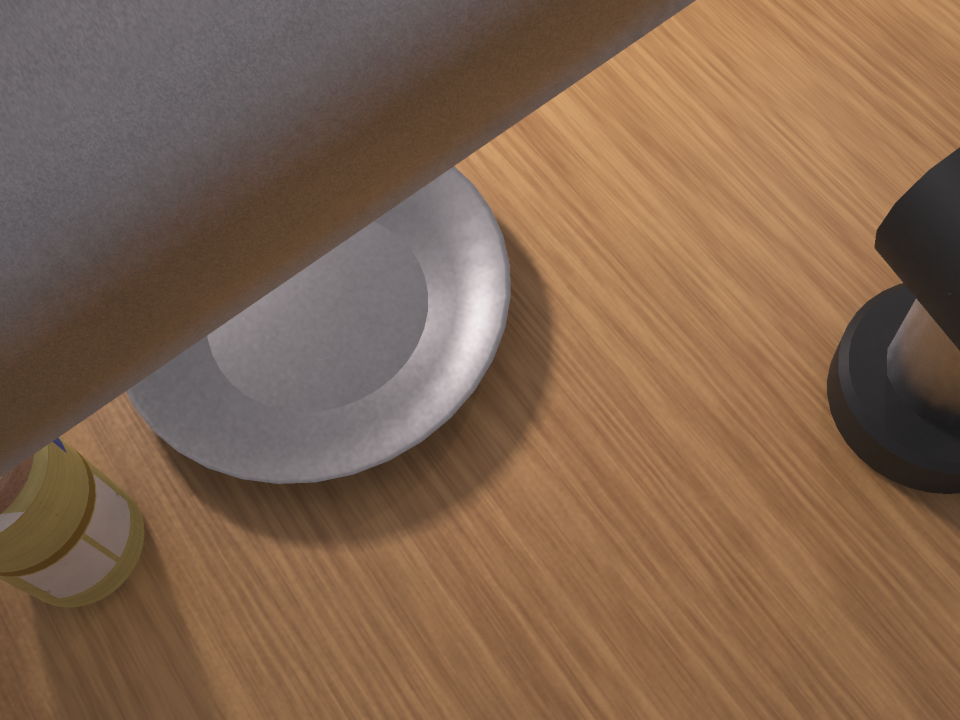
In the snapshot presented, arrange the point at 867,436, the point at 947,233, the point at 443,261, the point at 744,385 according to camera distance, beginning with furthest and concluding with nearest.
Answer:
the point at 443,261 > the point at 744,385 > the point at 867,436 > the point at 947,233

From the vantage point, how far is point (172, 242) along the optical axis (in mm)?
125

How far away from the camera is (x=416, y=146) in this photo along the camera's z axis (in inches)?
5.09

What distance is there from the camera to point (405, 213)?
1.995 ft

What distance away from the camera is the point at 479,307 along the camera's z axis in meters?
0.570

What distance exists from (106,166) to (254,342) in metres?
0.476

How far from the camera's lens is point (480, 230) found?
586mm

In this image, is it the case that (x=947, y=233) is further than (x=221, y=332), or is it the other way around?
(x=221, y=332)

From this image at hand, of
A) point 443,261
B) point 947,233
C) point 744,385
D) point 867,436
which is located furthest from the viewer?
point 443,261

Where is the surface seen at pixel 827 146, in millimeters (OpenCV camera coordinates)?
(192, -118, 613)

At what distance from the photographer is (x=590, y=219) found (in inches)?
23.86

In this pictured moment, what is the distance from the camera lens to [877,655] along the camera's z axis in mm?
496

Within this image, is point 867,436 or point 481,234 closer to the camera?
point 867,436

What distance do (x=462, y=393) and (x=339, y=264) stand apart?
11.3 cm

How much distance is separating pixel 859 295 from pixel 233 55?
508mm

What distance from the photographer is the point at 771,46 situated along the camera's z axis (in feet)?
2.116

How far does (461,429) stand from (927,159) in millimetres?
295

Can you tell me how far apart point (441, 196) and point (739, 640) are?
0.275 meters

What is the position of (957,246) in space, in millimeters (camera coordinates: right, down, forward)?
(176, -42, 408)

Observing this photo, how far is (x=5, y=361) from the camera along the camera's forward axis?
0.127 metres

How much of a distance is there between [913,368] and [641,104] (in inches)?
9.22

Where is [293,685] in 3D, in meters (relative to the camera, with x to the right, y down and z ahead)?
(-0.086, 0.151, 0.513)

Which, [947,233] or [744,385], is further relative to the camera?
[744,385]
